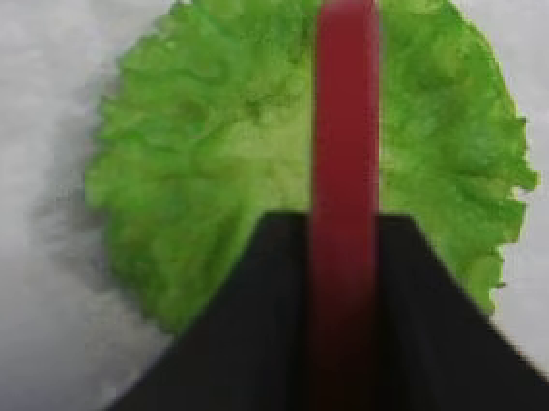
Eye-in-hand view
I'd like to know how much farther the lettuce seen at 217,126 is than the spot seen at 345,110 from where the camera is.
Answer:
5.4 inches
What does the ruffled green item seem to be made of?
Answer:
leafy lettuce, real or imitation
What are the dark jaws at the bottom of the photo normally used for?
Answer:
gripping and holding objects
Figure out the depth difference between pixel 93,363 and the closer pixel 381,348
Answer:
6.2 inches
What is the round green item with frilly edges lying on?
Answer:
a whitish surface
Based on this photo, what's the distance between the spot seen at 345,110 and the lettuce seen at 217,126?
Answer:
5.5 inches
